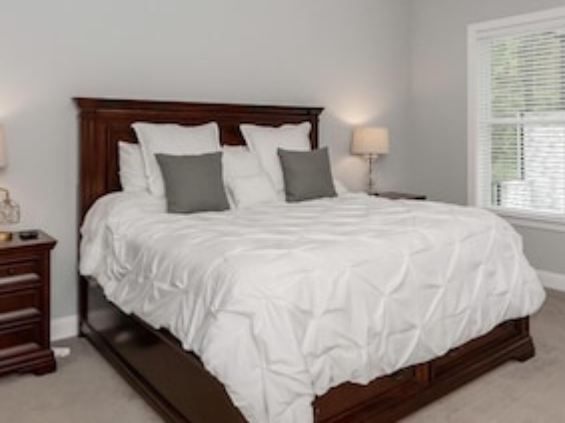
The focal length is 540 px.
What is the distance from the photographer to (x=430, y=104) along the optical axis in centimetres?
509

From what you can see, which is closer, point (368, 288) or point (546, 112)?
point (368, 288)

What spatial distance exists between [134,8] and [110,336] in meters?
2.08

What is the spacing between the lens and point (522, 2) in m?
4.13

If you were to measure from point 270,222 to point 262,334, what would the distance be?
3.33 ft

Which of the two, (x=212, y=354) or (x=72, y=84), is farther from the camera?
(x=72, y=84)

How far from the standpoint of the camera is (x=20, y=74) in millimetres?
3255

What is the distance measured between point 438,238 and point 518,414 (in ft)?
2.75

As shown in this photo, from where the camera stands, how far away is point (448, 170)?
499 cm

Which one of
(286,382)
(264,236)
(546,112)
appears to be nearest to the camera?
(286,382)

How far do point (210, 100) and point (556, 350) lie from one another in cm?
282

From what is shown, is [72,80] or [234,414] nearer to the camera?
[234,414]

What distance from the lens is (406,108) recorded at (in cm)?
528

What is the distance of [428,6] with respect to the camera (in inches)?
196

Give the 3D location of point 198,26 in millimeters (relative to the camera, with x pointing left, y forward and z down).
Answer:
(604, 3867, -1374)

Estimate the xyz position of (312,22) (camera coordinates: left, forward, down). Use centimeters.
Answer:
(-27, 447, -165)

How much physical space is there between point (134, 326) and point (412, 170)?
3.43 metres

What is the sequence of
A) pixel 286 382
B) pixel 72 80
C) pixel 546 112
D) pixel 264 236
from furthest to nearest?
pixel 546 112, pixel 72 80, pixel 264 236, pixel 286 382

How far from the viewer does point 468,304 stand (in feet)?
8.30

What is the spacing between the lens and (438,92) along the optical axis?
4.99 m

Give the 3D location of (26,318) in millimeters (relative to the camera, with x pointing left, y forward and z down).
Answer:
(1279, 2989, 512)

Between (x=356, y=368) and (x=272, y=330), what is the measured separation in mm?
423

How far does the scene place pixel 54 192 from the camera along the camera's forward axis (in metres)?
3.46
